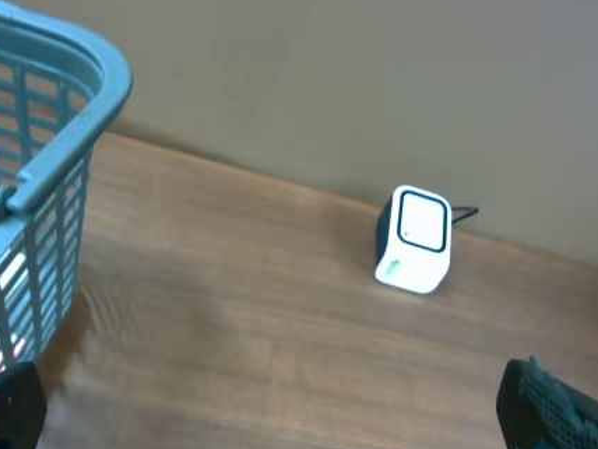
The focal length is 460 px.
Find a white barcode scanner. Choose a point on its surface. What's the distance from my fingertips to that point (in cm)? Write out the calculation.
Where the fingertips would meet: pixel (268, 385), depth ≈ 9.5 cm
White barcode scanner: pixel (414, 242), depth ≈ 59.9 cm
Ahead = object depth - fingertip depth = 59.9 - 9.5 = 50.4 cm
Right of the fingertips ≈ 18.7 cm
Down from the fingertips ≈ -1.1 cm
Distance = √(ahead² + right² + down²) = √(50.4² + 18.7² + (-1.1)²) = 53.8 cm
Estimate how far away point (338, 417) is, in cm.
47.9
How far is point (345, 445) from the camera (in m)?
0.462
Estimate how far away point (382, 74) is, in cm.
58.3
